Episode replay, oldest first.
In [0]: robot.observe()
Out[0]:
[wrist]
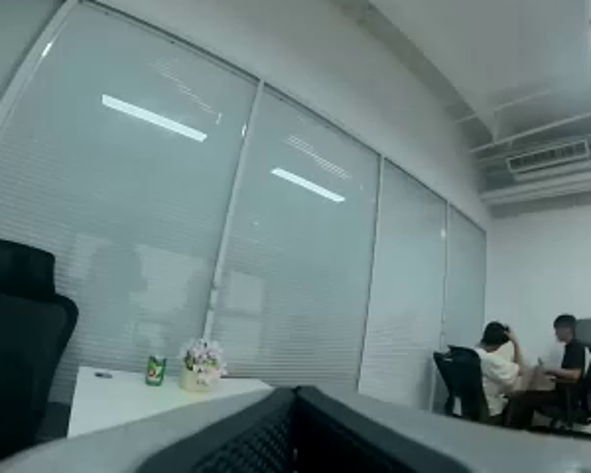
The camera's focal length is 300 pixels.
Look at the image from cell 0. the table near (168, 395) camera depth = 2.9 ft.
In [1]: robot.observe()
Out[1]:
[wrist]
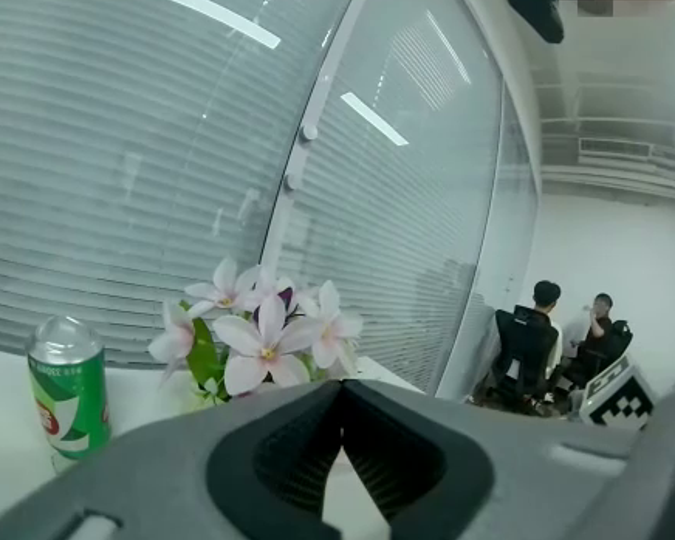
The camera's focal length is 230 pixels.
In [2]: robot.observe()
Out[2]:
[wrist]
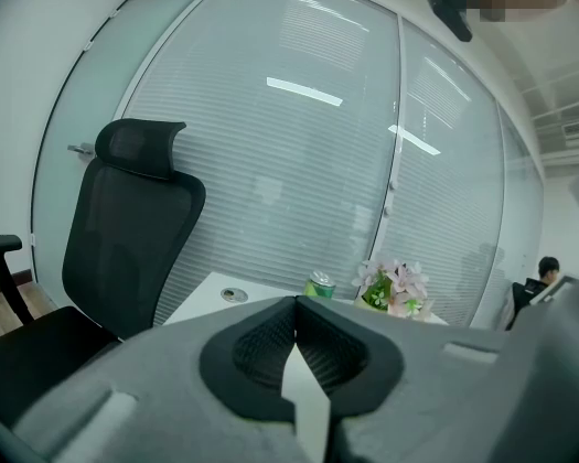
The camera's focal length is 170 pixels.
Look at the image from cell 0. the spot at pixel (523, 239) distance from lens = 10.6 ft.
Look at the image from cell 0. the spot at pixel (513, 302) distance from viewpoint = 10.1 ft.
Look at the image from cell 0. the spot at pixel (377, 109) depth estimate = 7.6 ft.
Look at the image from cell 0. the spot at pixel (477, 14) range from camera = 6.2 ft.
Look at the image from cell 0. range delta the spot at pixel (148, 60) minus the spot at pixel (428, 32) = -2.9 ft.
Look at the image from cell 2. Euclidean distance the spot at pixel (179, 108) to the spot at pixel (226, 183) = 1.1 ft.
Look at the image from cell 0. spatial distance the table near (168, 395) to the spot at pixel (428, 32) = 9.9 ft.
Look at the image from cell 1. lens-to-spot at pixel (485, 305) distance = 4.7 ft.
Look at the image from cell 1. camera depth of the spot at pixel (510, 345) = 5.2 ft.
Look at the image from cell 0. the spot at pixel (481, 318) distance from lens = 10.4 ft.
